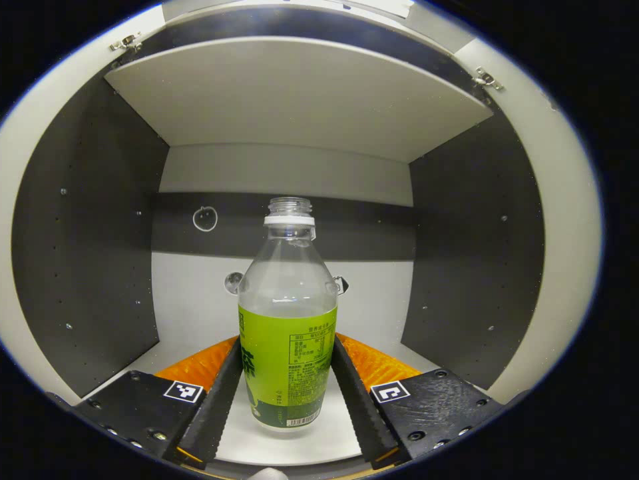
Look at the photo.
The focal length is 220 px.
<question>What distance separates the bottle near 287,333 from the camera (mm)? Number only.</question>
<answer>96</answer>
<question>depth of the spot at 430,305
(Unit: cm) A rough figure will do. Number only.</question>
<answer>32</answer>
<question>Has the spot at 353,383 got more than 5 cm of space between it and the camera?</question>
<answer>Yes</answer>
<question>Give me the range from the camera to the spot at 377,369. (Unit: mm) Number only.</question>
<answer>91</answer>
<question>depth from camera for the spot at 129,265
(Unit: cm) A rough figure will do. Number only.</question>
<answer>20</answer>
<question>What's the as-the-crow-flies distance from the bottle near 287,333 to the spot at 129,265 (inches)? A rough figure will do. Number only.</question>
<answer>10</answer>
